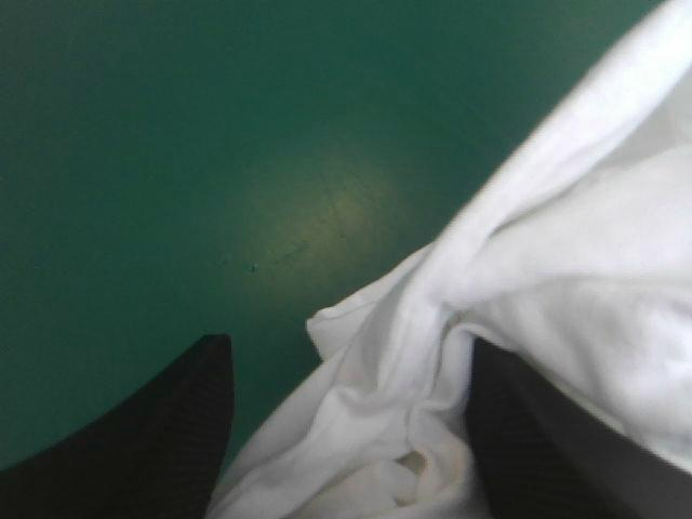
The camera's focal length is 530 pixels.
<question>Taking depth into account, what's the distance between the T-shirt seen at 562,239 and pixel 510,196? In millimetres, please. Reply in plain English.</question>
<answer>The straight-line distance between the T-shirt seen at 562,239 and pixel 510,196 is 13 mm.</answer>
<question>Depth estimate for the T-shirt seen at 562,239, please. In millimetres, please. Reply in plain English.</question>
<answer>The distance between the camera and the T-shirt seen at 562,239 comes out to 109 mm.</answer>
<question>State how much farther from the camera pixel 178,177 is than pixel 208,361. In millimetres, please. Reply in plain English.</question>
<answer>Pixel 178,177 is more remote from the camera than pixel 208,361 by 107 mm.</answer>
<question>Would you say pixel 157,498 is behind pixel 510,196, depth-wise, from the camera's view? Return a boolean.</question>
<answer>False</answer>
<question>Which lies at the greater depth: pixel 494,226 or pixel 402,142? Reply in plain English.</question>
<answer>Of pixel 494,226 and pixel 402,142, the one sitting further away is pixel 402,142.</answer>
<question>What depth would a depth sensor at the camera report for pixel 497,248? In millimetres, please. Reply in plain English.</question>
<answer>In this image, the depth of pixel 497,248 is roughly 110 mm.</answer>
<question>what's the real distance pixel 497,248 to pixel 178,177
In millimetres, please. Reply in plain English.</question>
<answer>Pixel 497,248 and pixel 178,177 sit about 141 mm from each other.</answer>
